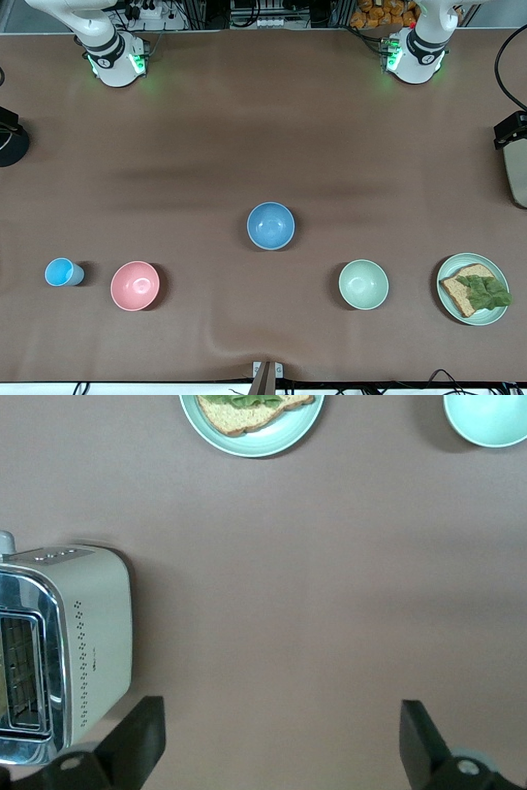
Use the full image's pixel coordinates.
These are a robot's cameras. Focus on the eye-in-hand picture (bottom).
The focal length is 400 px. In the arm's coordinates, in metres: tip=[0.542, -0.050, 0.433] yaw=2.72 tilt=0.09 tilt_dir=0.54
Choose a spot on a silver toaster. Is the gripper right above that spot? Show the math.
Silver toaster: at (52, 655)
Where the gripper would land: (316, 564)
Gap right in the image ~ -0.299 m
Gap up in the image ~ -0.077 m
Image right, in the arm's axes = (cos(yaw), sin(yaw)) = (cos(2.72), sin(2.72)) = (-0.912, 0.409)
Image up, in the arm's axes = (-sin(yaw), cos(yaw)) = (-0.409, -0.912)
Move = gap right * image right + gap up * image up = -0.299 * (-0.912, 0.409) + (-0.077) * (-0.409, -0.912) = (0.304, -0.052) m
Goal = tip + move = (0.542, -0.050) + (0.304, -0.052) = (0.846, -0.102) m
Distance to move = sqrt(0.304**2 + (-0.052)**2) = 0.308 m
Lined up (within 0.02 m)? 0.308 >= 0.02, so no
